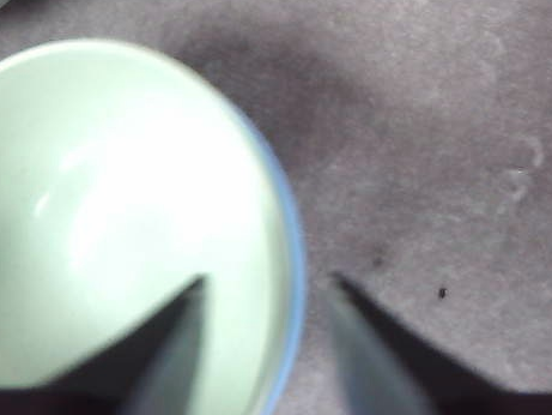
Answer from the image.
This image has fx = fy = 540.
> What is the true 3D distance from the green bowl seen at (79, 233) to the blue bowl seen at (297, 246)?
It's about 10.1 cm.
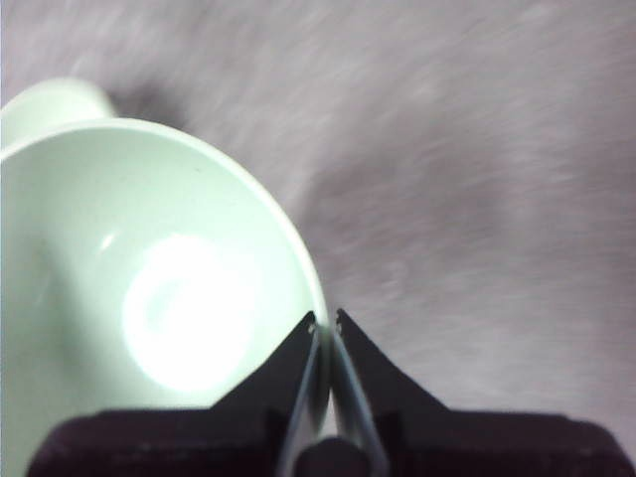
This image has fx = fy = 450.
> What is the true 3D distance from the pale green ribbed bowl seen at (150, 299) to point (529, 307)?
It's about 20.1 cm.
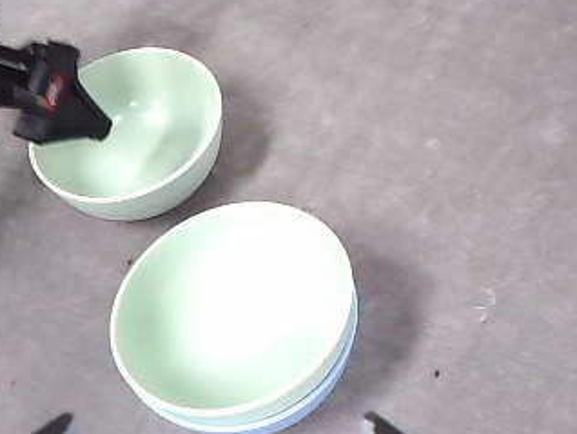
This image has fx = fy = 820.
> What is the true 3D distance from point (436, 193) to the lone bowl seen at (127, 137)?
It's about 22.6 cm.
